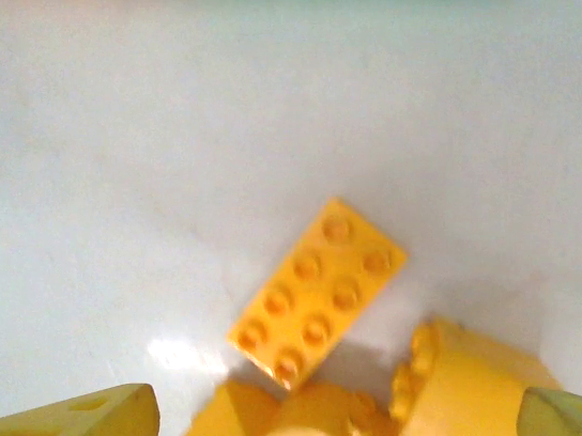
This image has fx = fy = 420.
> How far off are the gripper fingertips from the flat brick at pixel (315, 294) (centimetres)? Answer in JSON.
{"answer_cm": 5.1}
